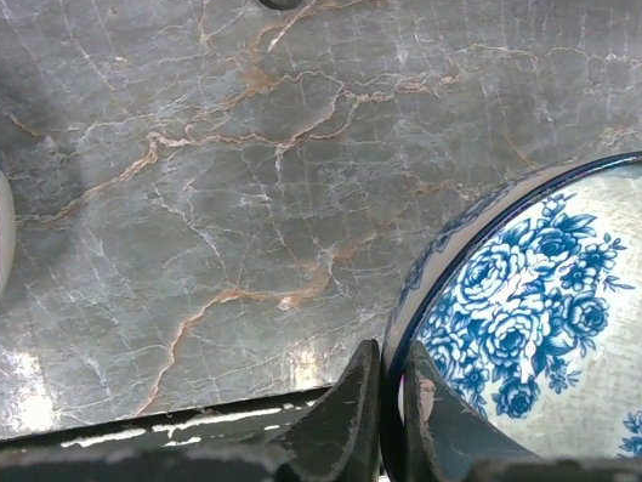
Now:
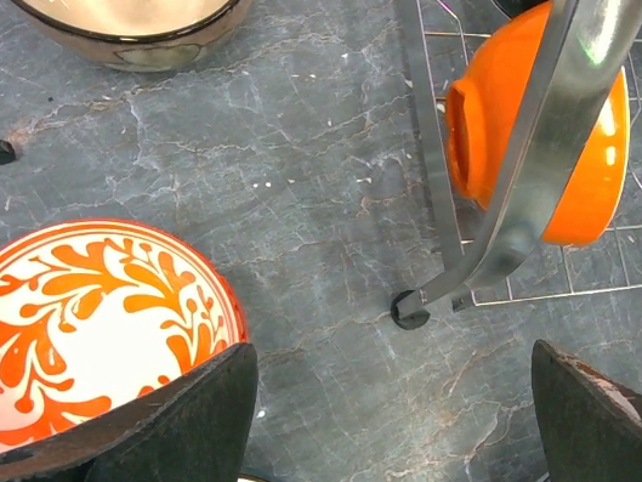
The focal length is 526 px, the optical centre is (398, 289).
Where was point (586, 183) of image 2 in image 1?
out of view
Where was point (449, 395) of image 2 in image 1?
[270, 48]
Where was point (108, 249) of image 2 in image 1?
out of view
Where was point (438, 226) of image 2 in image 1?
out of view
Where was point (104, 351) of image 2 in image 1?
out of view
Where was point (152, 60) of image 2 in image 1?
out of view
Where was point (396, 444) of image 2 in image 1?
[172, 97]
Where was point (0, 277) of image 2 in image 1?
out of view
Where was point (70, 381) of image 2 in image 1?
out of view
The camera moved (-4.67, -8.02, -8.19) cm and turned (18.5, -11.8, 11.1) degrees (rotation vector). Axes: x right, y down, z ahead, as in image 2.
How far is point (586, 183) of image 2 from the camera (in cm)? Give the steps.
In image 1: out of view, so can't triangulate
Estimated depth ≈ 21.3 cm
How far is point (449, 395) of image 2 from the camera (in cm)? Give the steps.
In image 1: (270, 48)
Lens distortion: small
Without the rotation = (270, 48) rotated by (-18.5, 11.8, -11.1) degrees = (363, 252)
Shift in y = 252 - 395 = -143 px
Pixels from centre = 252 - 289 = -37 px
Depth = (focal length × move down - pixels from centre × move ahead) / shift = (526 × (-8.02) - (-37) × (-8.19)) / (-143) = (-4218.52 - 303.03) / (-143) = -4521.55 / (-143) = 31.6 cm
